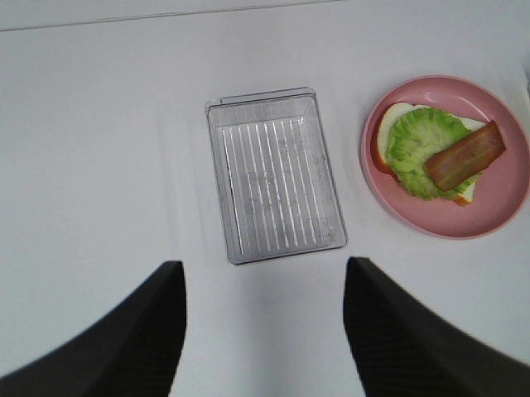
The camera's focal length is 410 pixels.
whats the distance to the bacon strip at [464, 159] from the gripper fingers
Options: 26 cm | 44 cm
44 cm

